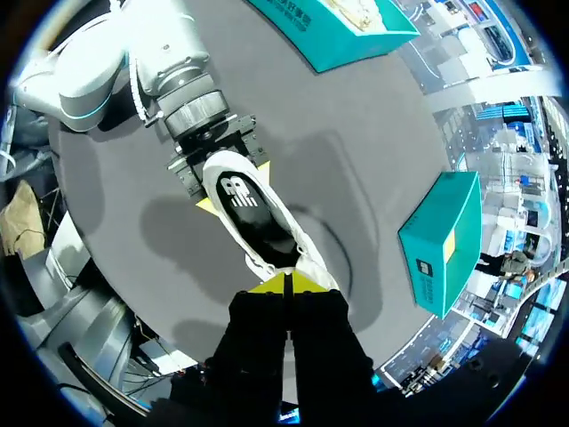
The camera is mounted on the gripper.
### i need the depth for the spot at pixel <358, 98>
0.348 m.

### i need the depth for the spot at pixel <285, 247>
0.330 m.

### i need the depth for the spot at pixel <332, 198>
0.354 m.

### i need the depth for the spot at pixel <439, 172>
0.455 m.

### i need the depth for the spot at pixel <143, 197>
0.255 m.

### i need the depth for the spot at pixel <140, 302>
0.262 m.

